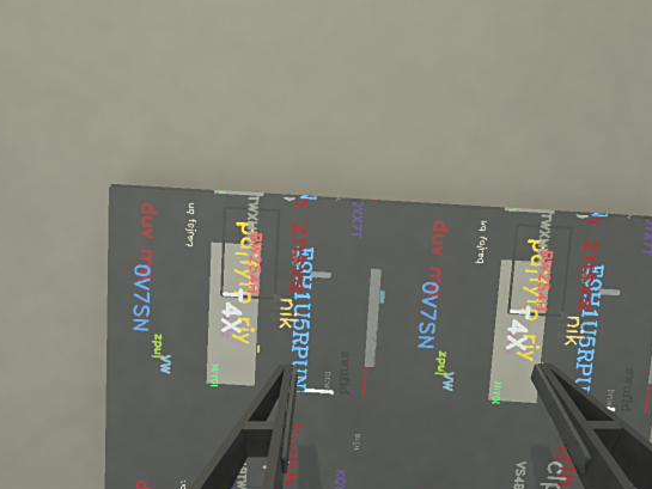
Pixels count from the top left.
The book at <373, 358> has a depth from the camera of 5.2in.
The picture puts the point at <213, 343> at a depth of 5.3in.
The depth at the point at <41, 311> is 5.7in.
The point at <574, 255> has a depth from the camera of 5.1in.
